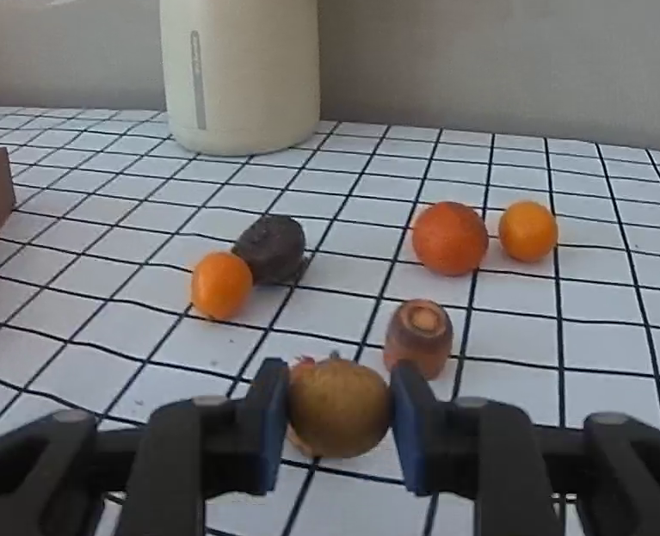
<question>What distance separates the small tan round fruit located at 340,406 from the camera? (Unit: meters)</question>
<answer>Around 0.129 m</answer>
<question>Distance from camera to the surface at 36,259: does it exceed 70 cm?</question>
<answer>No</answer>
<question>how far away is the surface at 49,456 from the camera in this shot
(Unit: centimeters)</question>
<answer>Around 7.7 cm</answer>
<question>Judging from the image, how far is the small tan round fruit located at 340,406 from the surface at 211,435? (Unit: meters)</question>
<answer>Around 0.038 m</answer>
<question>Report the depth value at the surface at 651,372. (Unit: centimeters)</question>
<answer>Around 27.4 cm</answer>
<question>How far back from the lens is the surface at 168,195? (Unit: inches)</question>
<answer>Around 17.9 in</answer>
